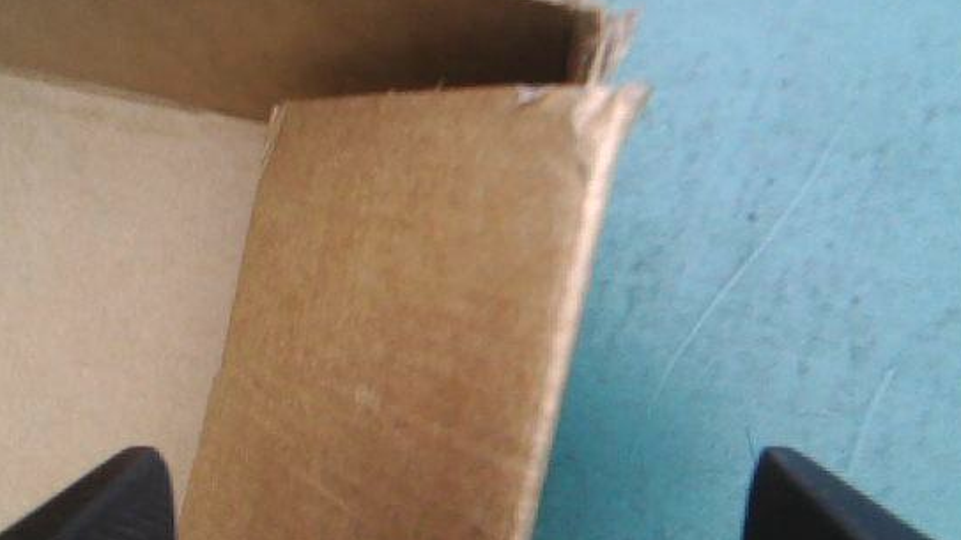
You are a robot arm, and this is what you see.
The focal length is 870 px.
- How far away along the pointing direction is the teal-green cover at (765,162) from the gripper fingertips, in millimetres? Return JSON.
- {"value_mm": 111}
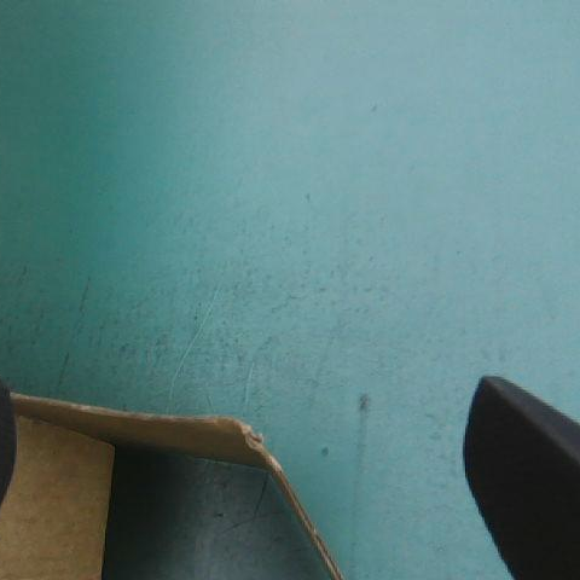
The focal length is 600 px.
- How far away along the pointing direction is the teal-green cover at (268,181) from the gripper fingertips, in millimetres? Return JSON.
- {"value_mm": 322}
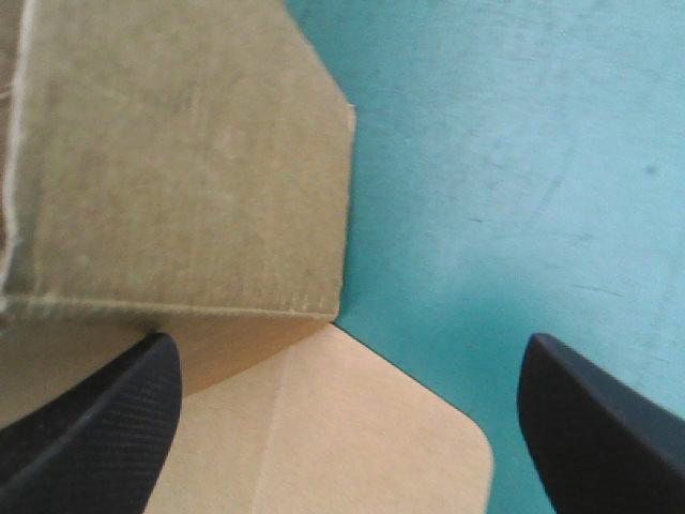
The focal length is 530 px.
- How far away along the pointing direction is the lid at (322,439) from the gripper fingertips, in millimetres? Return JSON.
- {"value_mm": 94}
